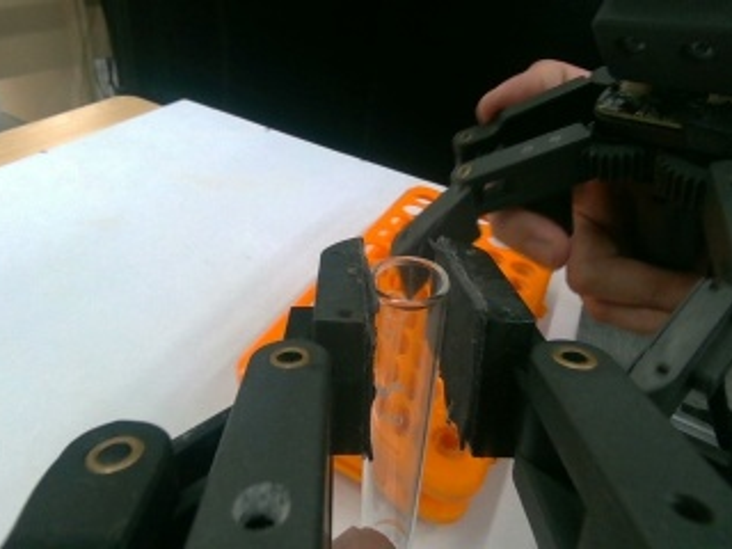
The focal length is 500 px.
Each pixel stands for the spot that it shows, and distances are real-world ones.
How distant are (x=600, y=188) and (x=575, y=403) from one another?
0.154m

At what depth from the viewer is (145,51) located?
4.313ft

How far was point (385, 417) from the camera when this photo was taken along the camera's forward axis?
9.6cm

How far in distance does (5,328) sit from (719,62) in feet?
1.196

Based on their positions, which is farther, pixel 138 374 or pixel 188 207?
pixel 188 207

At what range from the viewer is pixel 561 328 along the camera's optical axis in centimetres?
35.8

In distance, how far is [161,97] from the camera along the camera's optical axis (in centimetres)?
139.1

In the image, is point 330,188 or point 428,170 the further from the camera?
point 428,170

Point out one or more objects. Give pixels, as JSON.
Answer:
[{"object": "clear glass test tube", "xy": [403, 378]}]

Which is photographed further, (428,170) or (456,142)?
(428,170)

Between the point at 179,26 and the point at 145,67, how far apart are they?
0.148 meters

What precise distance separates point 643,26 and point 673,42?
10 millimetres

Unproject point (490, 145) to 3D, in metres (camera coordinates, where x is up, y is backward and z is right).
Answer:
(0.051, -0.197, 0.049)

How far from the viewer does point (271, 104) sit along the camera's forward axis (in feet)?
4.384

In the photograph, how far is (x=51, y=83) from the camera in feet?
5.621

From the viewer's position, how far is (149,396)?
0.880 feet

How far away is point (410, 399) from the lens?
94 mm

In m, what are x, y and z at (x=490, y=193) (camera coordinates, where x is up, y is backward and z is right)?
(0.030, -0.183, 0.045)
